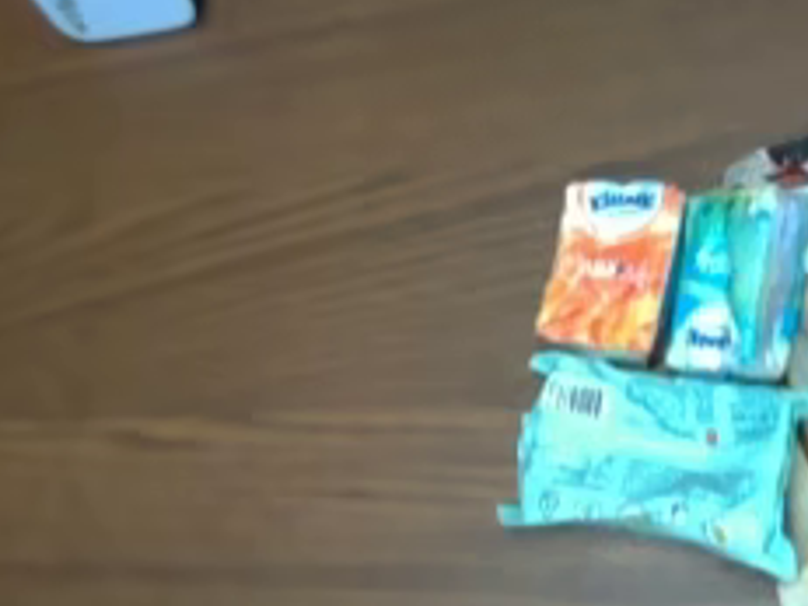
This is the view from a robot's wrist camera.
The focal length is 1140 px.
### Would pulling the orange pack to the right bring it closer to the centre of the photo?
No.

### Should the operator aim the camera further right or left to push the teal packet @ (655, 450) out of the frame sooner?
Left.

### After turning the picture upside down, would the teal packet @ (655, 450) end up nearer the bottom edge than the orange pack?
No.

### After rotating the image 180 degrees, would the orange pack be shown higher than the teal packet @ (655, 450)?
No.

